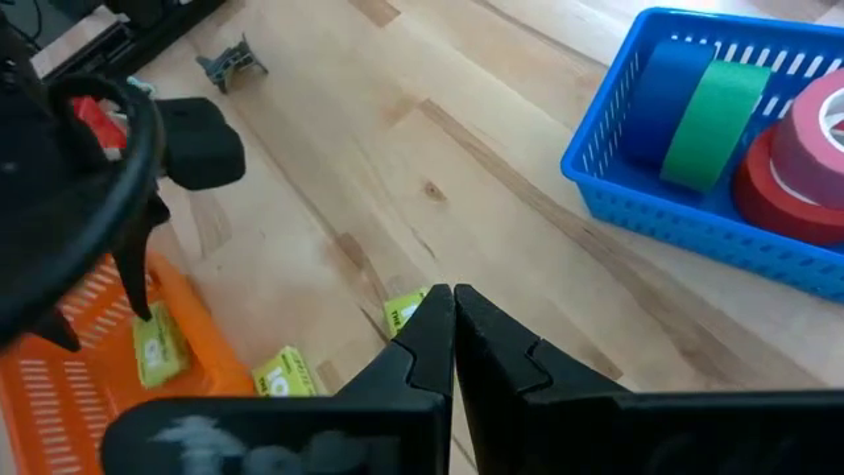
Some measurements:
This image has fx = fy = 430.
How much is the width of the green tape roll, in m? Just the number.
0.025
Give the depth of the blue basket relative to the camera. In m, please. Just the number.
0.182
